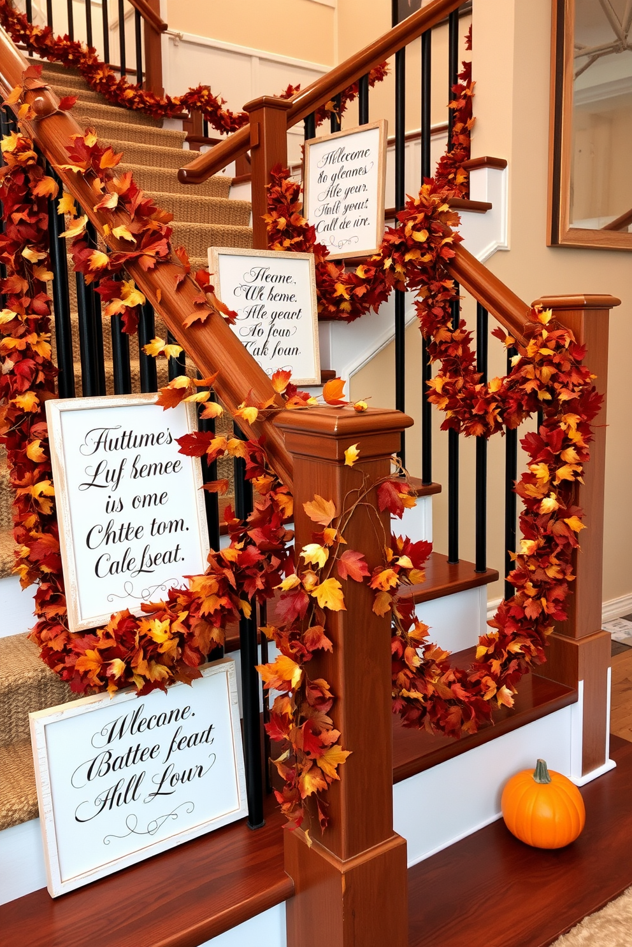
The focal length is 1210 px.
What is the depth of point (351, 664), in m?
1.766
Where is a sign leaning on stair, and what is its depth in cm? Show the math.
Pixel: (124, 502)
Opposite edges: (120, 396), (134, 613)
Span in the image = √((134 − 120)² + (613 − 396)²) = 217 px
Physical span ≈ 34.6 cm
Depth = focal length × physical span ÷ span in the image = 1210 × 34.6 ÷ 217 = 192.9 cm
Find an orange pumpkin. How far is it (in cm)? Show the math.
Pixel: (543, 808)
Opposite edges: (509, 779), (576, 836)
Span in the image = √((576 − 509)² + (836 − 779)²) = 88 px
Physical span ≈ 15.9 cm
Depth = focal length × physical span ÷ span in the image = 1210 × 15.9 ÷ 88 = 218.6 cm
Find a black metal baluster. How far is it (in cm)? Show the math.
Pixel: (425, 174)
Opposite edges: (425, 480), (428, 29)
Span in the image = √((428 − 425)² + (480 − 29)²) = 451 px
Physical span ≈ 115.0 cm
Depth = focal length × physical span ÷ span in the image = 1210 × 115.0 ÷ 451 = 308.5 cm
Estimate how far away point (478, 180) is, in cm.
324.9
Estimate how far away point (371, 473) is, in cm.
175.5
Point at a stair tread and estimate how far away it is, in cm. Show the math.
Pixel: (505, 722)
Opposite edges: (393, 760), (571, 688)
Span in the image = √((571 − 393)² + (760 − 688)²) = 192 px
Physical span ≈ 36.3 cm
Depth = focal length × physical span ÷ span in the image = 1210 × 36.3 ÷ 192 = 228.8 cm
